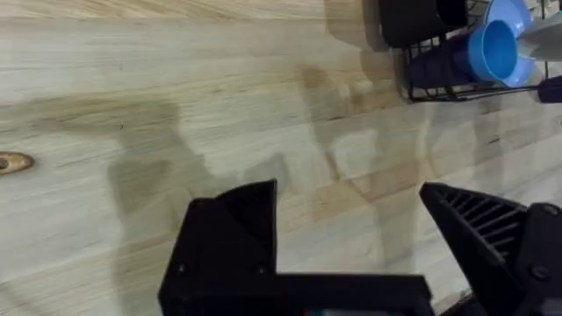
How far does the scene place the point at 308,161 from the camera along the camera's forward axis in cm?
43.6

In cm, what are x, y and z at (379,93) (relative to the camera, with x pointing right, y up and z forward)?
(15.8, 10.6, 49.9)

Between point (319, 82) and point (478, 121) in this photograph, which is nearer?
point (319, 82)

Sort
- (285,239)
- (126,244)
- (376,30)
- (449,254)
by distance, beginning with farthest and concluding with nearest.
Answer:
(449,254)
(376,30)
(285,239)
(126,244)

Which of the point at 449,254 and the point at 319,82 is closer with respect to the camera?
the point at 319,82

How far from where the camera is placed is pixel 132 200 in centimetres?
33.2

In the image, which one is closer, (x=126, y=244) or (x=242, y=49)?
(x=126, y=244)

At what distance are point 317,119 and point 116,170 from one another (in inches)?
10.13

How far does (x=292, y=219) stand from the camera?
42.6 cm

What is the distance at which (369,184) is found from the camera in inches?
19.31

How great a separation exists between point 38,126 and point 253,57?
23.6 centimetres

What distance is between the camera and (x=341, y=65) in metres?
0.46

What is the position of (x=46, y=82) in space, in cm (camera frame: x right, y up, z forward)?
(-21.5, 7.3, 29.7)

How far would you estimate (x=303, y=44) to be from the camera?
1.412 ft

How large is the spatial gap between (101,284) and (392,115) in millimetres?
454

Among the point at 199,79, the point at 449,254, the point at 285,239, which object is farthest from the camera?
the point at 449,254

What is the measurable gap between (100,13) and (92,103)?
89mm

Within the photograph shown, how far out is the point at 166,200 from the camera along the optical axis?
349 millimetres

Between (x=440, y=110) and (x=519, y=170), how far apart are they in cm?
29.8

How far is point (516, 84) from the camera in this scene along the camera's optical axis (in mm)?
611

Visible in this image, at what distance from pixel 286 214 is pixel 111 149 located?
8.67 inches

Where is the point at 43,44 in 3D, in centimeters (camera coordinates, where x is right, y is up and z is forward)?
(-21.7, 10.8, 29.5)

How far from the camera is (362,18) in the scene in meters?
0.48
